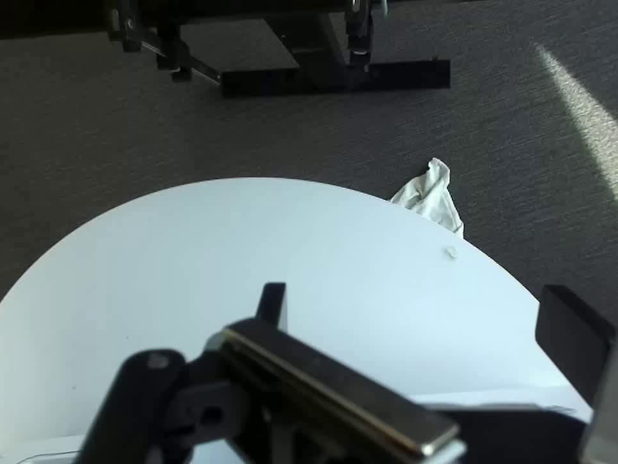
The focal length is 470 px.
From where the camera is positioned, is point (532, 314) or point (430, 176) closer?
point (532, 314)

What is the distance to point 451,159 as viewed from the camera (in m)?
1.262

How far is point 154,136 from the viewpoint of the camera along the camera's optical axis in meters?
1.402

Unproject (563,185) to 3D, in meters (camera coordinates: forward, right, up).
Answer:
(1.216, 0.667, 0.121)

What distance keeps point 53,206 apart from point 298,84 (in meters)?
0.847

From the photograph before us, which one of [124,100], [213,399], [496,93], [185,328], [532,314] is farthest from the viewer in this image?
[124,100]

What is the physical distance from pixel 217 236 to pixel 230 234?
17mm

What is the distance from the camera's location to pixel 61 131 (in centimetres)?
145.4

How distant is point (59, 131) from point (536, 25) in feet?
4.513

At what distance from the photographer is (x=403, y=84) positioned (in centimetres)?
126.2

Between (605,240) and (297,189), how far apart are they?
99.3 cm

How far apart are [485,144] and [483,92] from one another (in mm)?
134

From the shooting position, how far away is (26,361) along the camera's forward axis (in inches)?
27.85

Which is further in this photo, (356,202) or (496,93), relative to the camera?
(496,93)

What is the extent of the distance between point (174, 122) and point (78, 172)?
13.48 inches

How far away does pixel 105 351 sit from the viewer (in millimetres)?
683

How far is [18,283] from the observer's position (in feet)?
2.279

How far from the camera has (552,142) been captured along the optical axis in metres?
1.209

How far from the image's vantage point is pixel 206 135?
4.511ft

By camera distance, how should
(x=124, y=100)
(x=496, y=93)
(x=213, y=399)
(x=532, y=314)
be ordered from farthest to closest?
(x=124, y=100) → (x=496, y=93) → (x=532, y=314) → (x=213, y=399)

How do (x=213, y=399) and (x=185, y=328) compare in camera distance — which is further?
(x=185, y=328)

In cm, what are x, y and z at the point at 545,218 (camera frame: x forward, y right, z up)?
(123.2, 62.8, 3.7)

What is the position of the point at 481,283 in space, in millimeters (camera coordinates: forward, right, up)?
(585, 217, -64)
